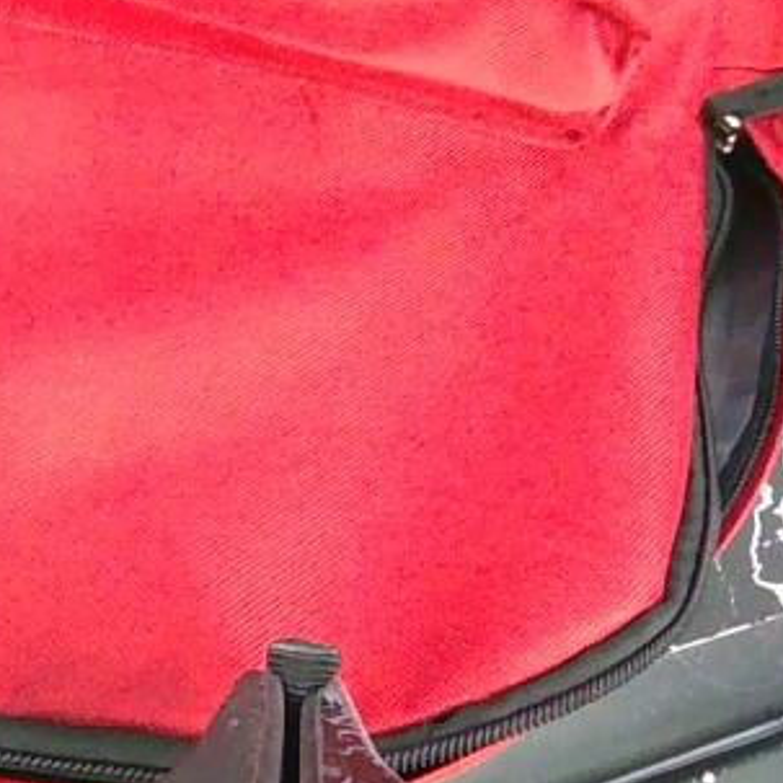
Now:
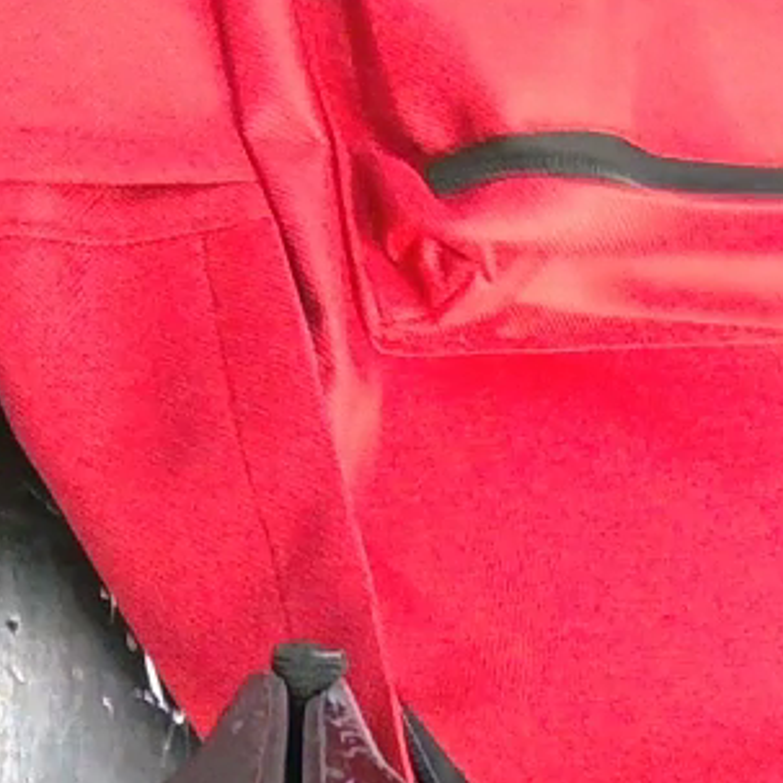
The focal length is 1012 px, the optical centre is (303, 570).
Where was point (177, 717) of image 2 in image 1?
hidden
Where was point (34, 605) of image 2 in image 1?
out of view
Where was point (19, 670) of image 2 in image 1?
out of view
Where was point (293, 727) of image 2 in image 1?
on the gripper
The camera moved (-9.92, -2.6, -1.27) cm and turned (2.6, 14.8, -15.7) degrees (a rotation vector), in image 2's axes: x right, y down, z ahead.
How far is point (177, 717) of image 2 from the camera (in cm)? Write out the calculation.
In image 1: hidden, so can't triangulate
Depth ≈ 25.5 cm
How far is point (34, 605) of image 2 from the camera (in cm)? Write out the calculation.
In image 1: out of view, so can't triangulate
Depth ≈ 23.2 cm
